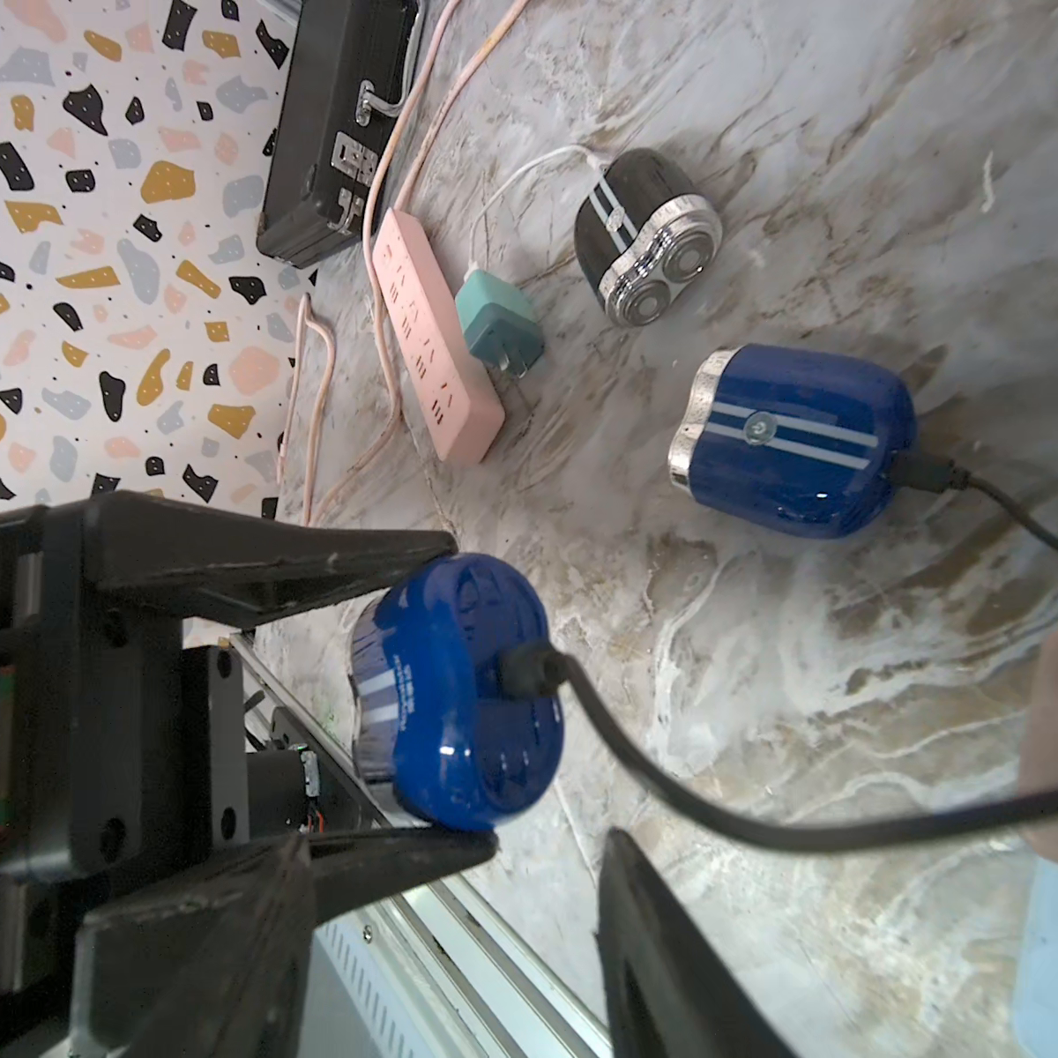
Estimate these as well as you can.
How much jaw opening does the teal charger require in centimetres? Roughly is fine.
Approximately 6 centimetres
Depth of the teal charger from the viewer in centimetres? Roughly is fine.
Approximately 32 centimetres
